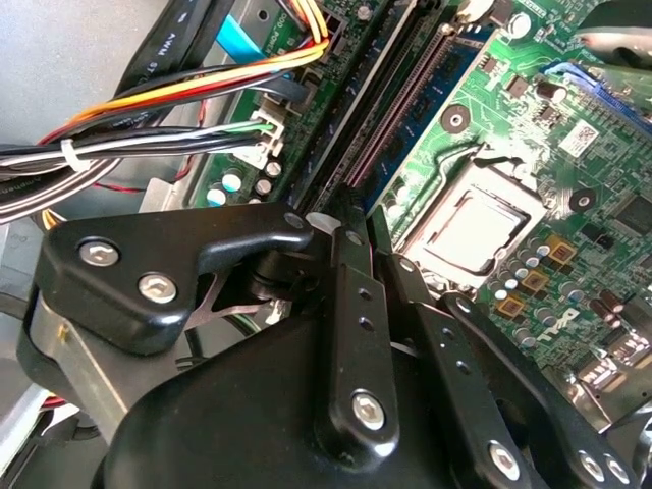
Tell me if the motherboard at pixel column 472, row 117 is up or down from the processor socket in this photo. Up.
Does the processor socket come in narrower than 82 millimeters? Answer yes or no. Yes.
